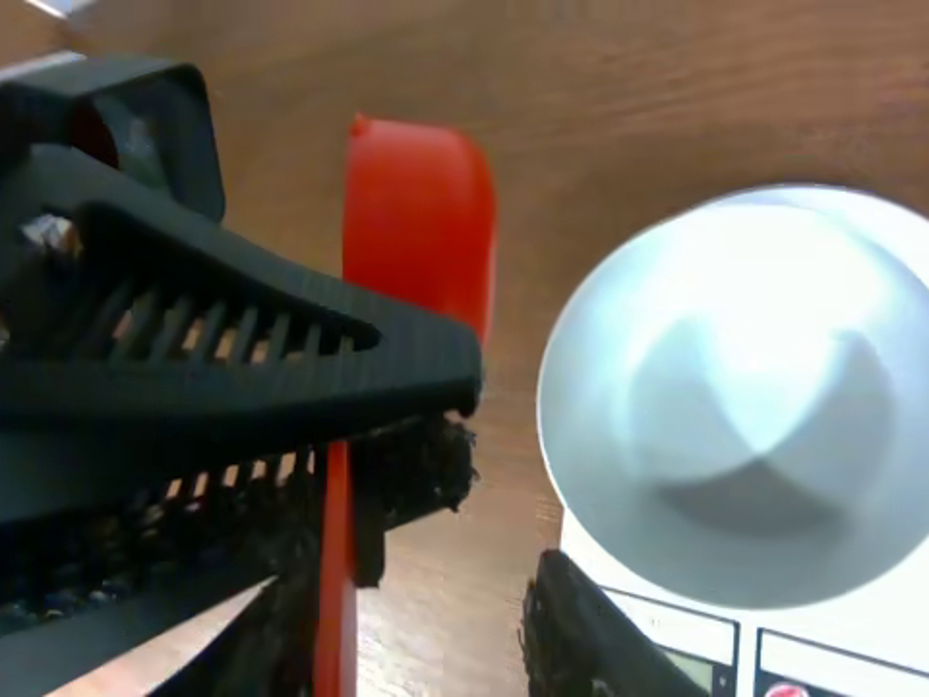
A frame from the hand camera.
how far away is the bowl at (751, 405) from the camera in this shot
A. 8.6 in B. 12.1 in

A. 8.6 in

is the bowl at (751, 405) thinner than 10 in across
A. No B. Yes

B. Yes

